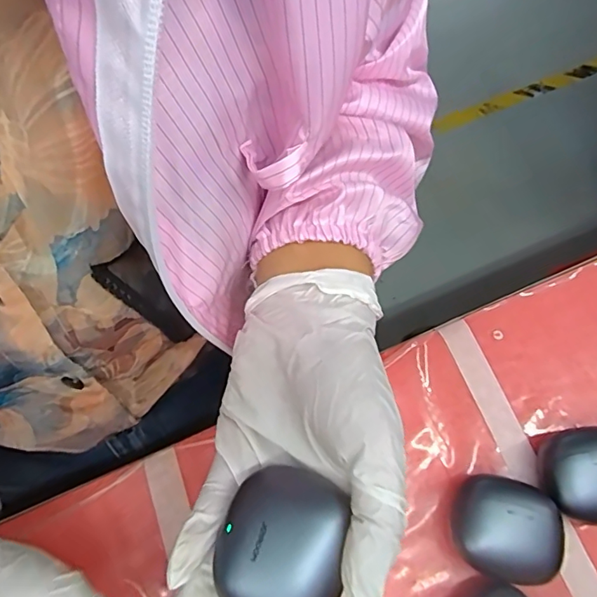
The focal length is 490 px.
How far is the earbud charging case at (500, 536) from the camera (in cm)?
26.5
